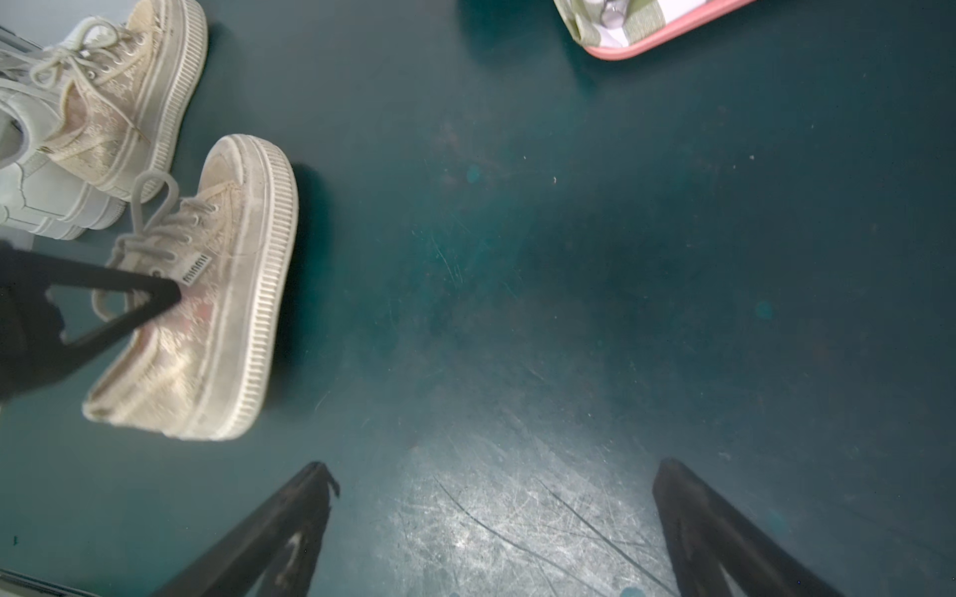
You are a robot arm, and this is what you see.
> sideways offset the shoe @ column 184, row 384 vs gripper
Reply in plain English.
The left/right gap between the gripper fingers and the shoe @ column 184, row 384 measures 221 millimeters left.
> Question for the scene: gripper goes 70 millimeters ahead in its facing direction — is the shoe @ column 184, row 384 still beyond it?
Yes.
